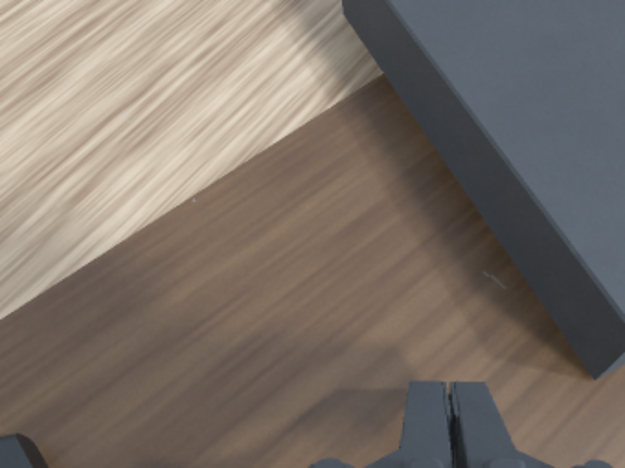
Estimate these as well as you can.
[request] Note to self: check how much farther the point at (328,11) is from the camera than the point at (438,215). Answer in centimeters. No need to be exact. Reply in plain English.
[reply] It's 5 centimeters farther away.
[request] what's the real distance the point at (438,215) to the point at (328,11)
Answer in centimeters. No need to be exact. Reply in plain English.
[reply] About 9 centimeters, straight-line.
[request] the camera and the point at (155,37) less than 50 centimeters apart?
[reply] yes
